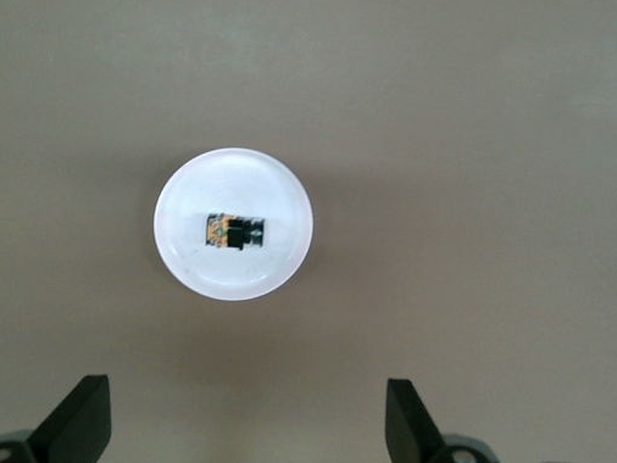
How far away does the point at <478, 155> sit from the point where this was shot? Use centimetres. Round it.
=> It's roughly 58cm from the lens.
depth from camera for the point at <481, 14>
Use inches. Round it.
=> Looks like 21in.
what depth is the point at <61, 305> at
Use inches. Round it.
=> It's about 22in away.
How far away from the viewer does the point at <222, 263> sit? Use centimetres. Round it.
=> Estimated at 57cm.
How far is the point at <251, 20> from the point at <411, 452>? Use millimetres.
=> It comes to 488mm.
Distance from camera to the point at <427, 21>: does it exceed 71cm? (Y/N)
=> N.
